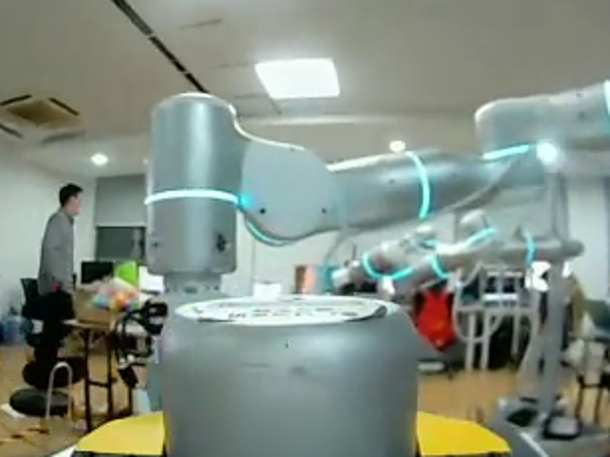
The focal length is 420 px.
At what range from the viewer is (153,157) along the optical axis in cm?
40.8

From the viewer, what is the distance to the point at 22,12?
2.032 meters

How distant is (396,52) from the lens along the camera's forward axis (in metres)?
2.828

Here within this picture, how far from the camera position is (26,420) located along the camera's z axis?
2082mm

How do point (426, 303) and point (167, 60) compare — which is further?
point (426, 303)

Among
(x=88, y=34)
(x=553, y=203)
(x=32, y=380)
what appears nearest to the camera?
(x=32, y=380)

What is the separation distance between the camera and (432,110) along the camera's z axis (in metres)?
3.757

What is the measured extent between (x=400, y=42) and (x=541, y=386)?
2357mm

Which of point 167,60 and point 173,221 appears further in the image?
point 167,60

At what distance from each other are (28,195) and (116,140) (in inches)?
61.67

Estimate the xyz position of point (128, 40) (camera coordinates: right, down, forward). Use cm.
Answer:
(-124.9, -134.0, 259.1)

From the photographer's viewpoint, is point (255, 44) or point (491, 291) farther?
point (491, 291)

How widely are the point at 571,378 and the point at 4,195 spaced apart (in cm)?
638.8

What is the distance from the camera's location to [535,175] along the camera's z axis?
0.578 meters

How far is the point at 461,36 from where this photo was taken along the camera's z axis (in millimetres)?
2536

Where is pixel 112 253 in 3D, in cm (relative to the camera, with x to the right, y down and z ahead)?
(-259.8, 33.0, 526.1)

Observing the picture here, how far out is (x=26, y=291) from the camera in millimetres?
4410

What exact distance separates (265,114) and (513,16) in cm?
249.4

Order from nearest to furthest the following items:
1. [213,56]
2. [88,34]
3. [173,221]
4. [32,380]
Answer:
[173,221] < [32,380] < [88,34] < [213,56]

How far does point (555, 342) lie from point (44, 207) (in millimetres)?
5687

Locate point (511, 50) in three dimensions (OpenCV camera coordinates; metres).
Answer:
(1.502, -1.297, 2.603)

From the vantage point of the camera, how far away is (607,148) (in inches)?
19.20

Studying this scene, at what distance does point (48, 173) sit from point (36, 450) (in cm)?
421.6
